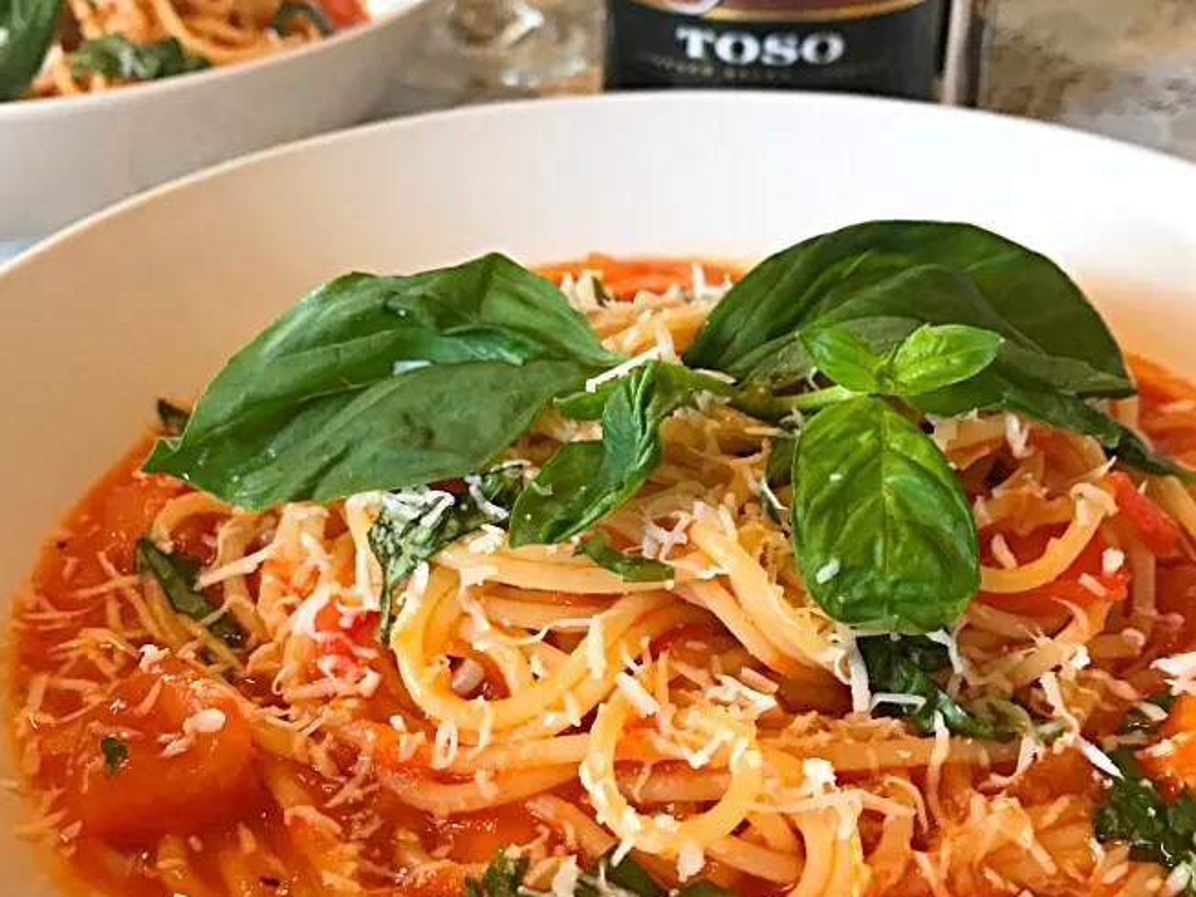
Distance of the diced tomato chunk at (152, 756) from the lens? In centimeters, please. Roughly is fine. Tell me briefly. It's about 40 cm away.
What is the distance between the diced tomato chunk at (152, 756) and the fresh basil leaf at (370, 374), measured point to point? In centimeters, please. Roughly is fine. Tell me briefly. It's about 8 cm.
camera to the fresh basil leaf at (370, 374) distance pls
In centimeters, please. Roughly is fine. Tell me briefly. It's roughly 43 cm from the lens.
